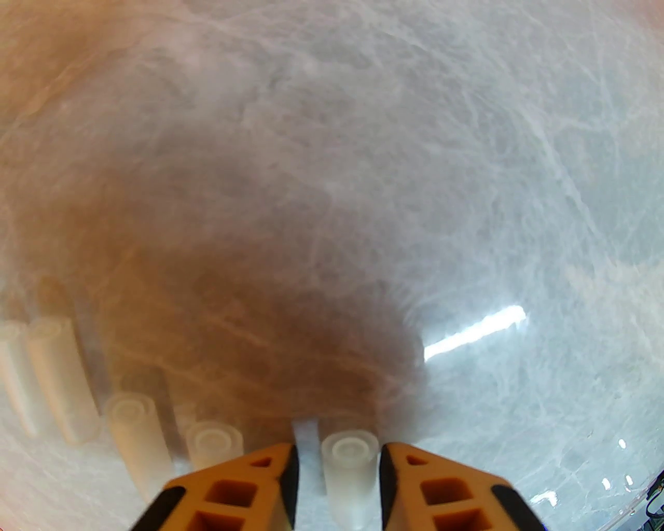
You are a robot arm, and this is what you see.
Using screen coordinates where y increases downward, is the dy needed to move a cursor from the round translucent pen cap located at (213, 443) to the pale translucent cap located at (49, 340) positive or negative?
1) positive
2) negative
Answer:
2
If this photo were flipped top-to-bottom, on which side of centre would the round translucent pen cap located at (213, 443) be: left or right?
1) left
2) right
Answer:
1
If the pale translucent cap located at (49, 340) were slid straight up to the top edge of the photo, would it still be in the right half?
1) no
2) yes
Answer:
1
Coming at the pale translucent cap located at (49, 340) from the side nearest the gripper: is that from the right or left in the image?
1) right
2) left
Answer:
1
To look directly at the round translucent pen cap located at (213, 443), should a person sharing the camera's viewpoint turn left or right?
1) right
2) left
Answer:
2
Sweeping upward from the bottom border of the picture, would the round translucent pen cap located at (213, 443) be reached after the pale translucent cap located at (49, 340)?
1) no
2) yes
Answer:
1
